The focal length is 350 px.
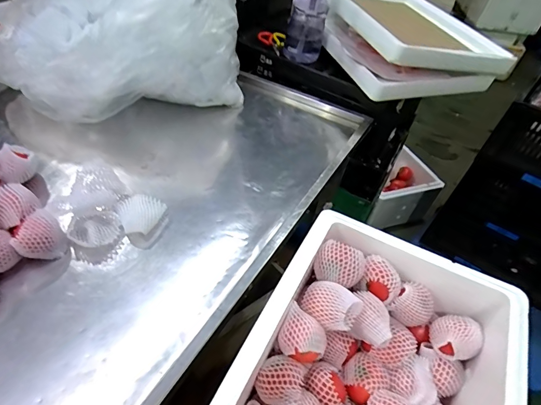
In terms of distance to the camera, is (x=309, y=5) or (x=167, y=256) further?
(x=309, y=5)

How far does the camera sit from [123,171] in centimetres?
75.0

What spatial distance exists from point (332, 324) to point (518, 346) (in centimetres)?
26.3

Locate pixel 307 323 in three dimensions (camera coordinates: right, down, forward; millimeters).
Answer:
(57, 197, 575)

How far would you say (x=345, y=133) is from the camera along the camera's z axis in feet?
3.19

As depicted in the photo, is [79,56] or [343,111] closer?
[79,56]

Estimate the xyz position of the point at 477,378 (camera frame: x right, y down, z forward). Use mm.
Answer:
(325, 280, 588)

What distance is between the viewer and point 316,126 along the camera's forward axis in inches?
40.42

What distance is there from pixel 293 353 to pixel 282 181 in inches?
14.87

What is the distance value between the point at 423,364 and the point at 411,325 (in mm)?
66

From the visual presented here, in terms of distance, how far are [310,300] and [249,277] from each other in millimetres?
115

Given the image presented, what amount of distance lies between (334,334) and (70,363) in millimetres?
430

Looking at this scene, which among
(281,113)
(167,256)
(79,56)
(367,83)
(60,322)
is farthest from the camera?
(281,113)

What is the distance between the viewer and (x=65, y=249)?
601 millimetres

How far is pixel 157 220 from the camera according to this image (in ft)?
2.19

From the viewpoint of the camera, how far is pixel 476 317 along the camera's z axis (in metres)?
0.67

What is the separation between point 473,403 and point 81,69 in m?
0.97

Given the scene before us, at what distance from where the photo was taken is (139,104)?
89.2cm

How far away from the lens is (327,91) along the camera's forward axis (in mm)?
1027

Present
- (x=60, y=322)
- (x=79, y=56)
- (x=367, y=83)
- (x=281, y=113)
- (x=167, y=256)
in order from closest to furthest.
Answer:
(x=60, y=322), (x=167, y=256), (x=79, y=56), (x=367, y=83), (x=281, y=113)

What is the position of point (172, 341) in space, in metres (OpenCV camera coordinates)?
(-0.147, 0.209, 0.514)

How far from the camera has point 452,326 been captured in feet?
2.06

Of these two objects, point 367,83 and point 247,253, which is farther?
point 367,83
